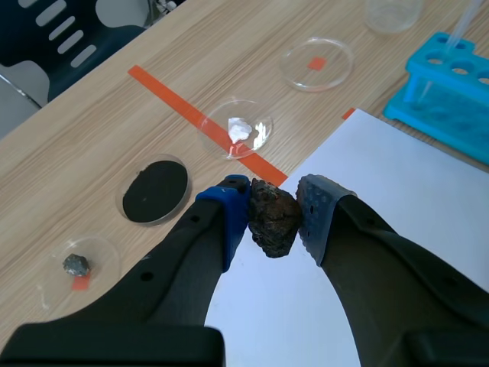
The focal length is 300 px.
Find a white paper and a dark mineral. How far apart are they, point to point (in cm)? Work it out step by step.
White paper: at (276, 309), depth: about 26.0 cm
Dark mineral: at (276, 214), depth: about 13.3 cm
Difference in the image plane: about 9.4 cm
Depth difference = 26.0 - 13.3 = 12.7 cm
Distance = sqrt(difference in the image plane^2 + depth difference^2) = sqrt(9.4^2 + 12.7^2) = 15.8 cm
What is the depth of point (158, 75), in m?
0.449
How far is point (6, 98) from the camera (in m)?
1.167
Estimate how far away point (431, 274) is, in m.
0.073
